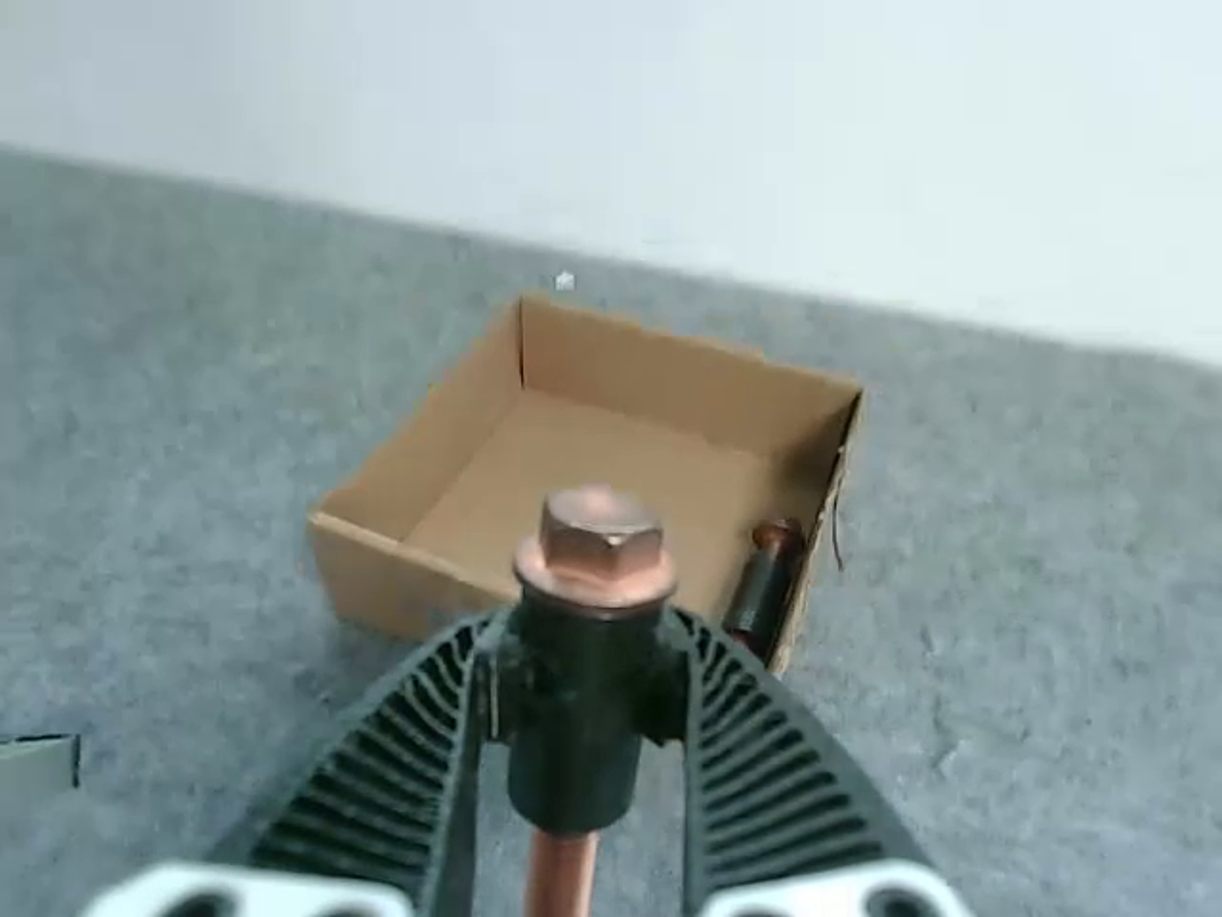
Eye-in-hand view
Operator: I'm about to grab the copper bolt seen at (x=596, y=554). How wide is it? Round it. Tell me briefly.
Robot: In reality, the copper bolt seen at (x=596, y=554) is 2 centimeters wide.
